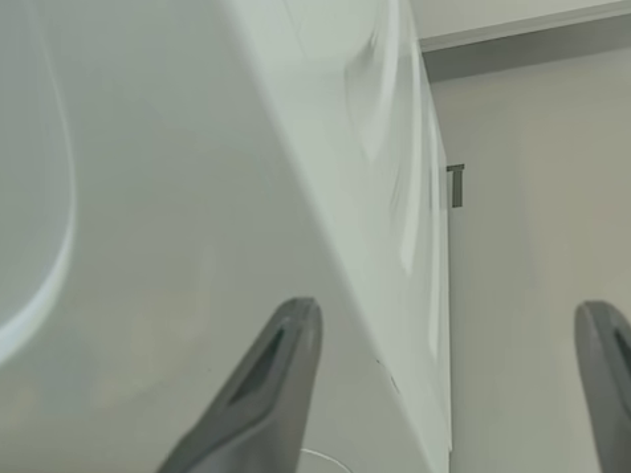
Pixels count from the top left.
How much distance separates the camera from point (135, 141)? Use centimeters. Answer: 26.3 centimeters
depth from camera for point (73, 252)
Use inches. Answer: 12.1 inches
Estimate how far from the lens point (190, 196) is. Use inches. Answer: 11.0 inches
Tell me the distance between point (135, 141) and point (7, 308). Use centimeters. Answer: 15.9 centimeters
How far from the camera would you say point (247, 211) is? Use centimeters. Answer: 28.1 centimeters
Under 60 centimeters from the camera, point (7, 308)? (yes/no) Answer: yes
